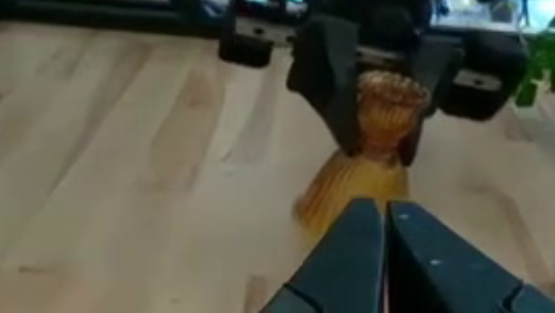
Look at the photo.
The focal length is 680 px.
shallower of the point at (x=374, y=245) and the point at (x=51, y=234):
point at (x=374, y=245)
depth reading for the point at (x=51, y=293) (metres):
0.363
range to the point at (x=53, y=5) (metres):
0.770
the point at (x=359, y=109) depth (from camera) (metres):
0.381
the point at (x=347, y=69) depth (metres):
0.379
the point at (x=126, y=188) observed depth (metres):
0.462
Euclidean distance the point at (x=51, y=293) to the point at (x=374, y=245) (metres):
0.309
